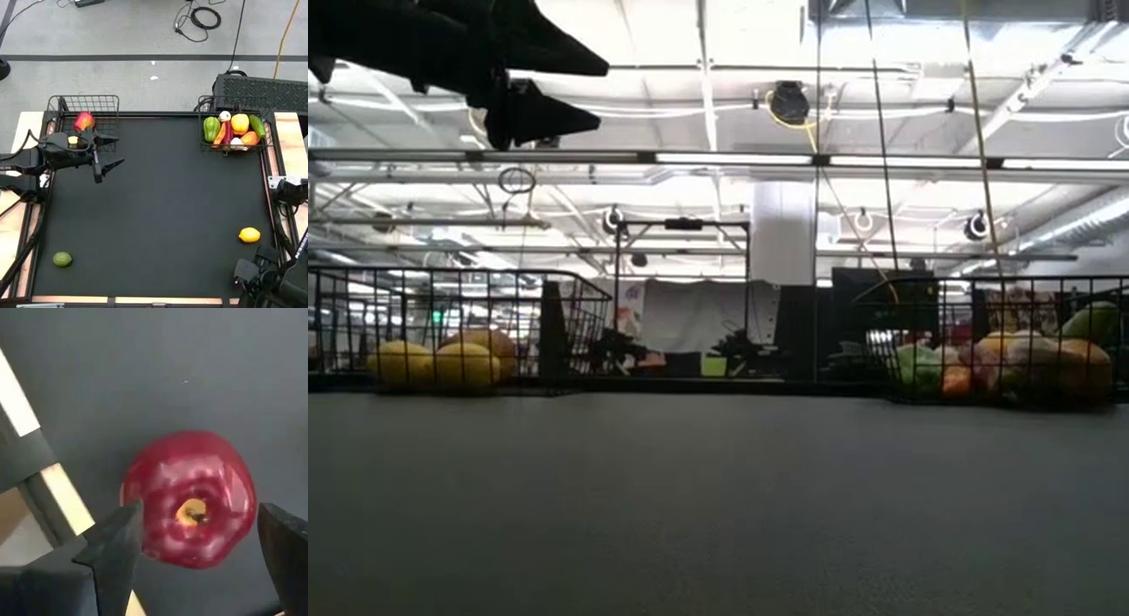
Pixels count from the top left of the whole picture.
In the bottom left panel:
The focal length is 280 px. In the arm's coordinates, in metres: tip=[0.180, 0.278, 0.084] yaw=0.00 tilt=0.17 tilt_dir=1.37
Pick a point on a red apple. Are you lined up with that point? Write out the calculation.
Red apple: pixel (189, 498)
Going straight down, the gripper lands at: (202, 501)
Gap right in the image ≈ -0.005 m
Gap up in the image ≈ 0.002 m
Image right, in the arm's axes = (cos(yaw), sin(yaw)) = (cos(0.00), sin(0.00)) = (1.000, 0.000)
Image up, in the arm's axes = (-sin(yaw), cos(yaw)) = (0.000, 1.000)
Move = gap right × image right + gap up × image up = -0.005 × (1.000, 0.000) + 0.002 × (0.000, 1.000) = (-0.005, 0.002) m
Goal = tip + move = (0.180, 0.278) + (-0.005, 0.002) = (0.175, 0.280) m
Length of the move = √((-0.005)² + 0.002²) = 0.005 m
Lined up (within 0.02 m)? 0.005 < 0.02, so yes
